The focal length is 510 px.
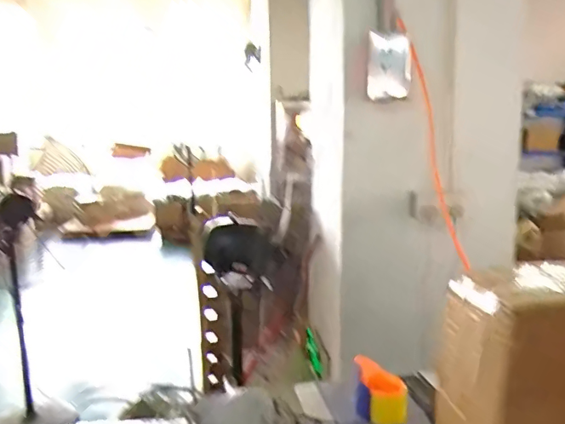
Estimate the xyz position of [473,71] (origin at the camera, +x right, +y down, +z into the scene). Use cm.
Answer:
(57.9, -42.4, 155.6)

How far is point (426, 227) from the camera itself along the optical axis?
1.752 m

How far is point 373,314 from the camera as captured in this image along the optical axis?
184.3 centimetres

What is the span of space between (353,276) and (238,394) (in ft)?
2.604

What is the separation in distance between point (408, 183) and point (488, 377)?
3.421ft

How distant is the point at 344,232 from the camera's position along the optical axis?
1.723 metres

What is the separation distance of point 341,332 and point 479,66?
3.275ft

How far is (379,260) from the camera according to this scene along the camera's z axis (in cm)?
179.2

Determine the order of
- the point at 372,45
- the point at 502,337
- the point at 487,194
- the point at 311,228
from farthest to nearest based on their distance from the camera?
the point at 311,228 → the point at 487,194 → the point at 372,45 → the point at 502,337

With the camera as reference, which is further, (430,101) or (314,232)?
(314,232)

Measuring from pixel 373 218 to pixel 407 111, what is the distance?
14.41 inches

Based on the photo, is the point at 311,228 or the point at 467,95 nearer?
the point at 467,95

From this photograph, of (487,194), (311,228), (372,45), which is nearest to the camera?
(372,45)

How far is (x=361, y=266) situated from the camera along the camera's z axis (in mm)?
1787

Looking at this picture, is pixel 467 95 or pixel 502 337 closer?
pixel 502 337

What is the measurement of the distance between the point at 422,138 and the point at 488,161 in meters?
0.239

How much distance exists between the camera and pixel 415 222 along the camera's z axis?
1.747 m

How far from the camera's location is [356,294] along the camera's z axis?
71.62 inches

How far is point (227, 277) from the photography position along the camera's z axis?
1.426 metres

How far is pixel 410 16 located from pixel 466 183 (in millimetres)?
552

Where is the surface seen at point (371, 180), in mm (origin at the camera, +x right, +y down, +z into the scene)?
(289, -101, 1668)

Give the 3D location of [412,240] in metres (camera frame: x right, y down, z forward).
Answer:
(0.448, 0.098, 1.771)

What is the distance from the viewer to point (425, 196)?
1697 mm
